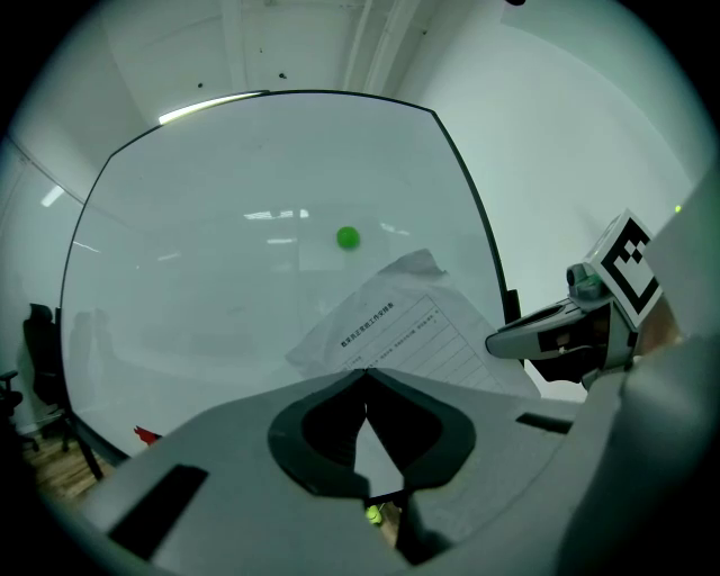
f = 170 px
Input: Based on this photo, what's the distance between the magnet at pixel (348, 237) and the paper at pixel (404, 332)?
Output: 14.5 centimetres.
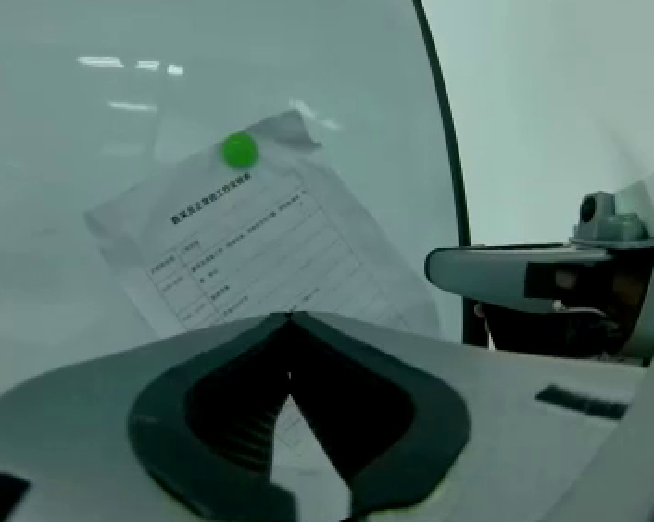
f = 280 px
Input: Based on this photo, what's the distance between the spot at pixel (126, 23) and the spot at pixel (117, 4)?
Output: 3.1 centimetres.
